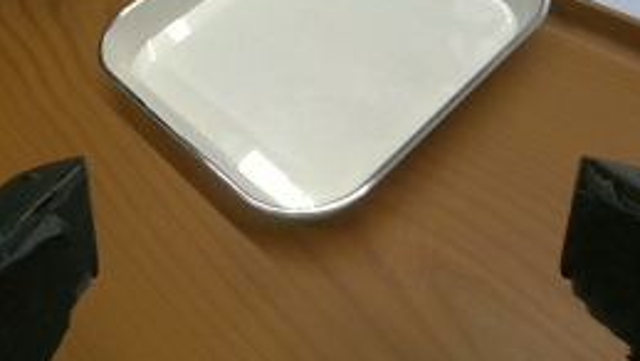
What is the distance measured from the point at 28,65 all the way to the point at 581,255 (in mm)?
265

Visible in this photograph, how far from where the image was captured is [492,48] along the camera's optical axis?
0.219 metres

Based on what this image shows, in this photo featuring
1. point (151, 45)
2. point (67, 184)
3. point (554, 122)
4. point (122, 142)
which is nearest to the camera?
point (67, 184)

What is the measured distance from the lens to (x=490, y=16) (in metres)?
0.228

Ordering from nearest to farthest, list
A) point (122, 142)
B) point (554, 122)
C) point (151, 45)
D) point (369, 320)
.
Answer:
point (369, 320) < point (554, 122) < point (122, 142) < point (151, 45)

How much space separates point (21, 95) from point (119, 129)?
0.066 m

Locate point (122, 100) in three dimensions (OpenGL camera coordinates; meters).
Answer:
(-0.090, 0.037, -0.238)

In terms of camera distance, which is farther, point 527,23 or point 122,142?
point 122,142

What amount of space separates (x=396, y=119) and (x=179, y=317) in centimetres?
10.7

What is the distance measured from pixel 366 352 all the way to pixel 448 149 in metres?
0.078

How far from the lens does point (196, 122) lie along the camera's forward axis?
223mm

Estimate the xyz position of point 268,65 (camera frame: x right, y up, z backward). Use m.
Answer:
(-0.023, 0.051, -0.234)

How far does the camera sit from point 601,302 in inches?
3.61

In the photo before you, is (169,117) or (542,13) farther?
(169,117)

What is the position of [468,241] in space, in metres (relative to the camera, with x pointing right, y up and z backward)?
(0.048, -0.019, -0.180)

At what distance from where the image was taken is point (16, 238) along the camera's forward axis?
2.66 inches

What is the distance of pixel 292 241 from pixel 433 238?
48mm

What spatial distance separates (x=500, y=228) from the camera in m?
0.181

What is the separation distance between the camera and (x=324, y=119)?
0.214 m

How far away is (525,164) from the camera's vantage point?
0.191 m

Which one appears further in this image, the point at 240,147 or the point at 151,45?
the point at 151,45

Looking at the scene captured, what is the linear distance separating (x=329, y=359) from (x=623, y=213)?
4.17 inches

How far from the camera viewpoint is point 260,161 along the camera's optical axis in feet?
0.682
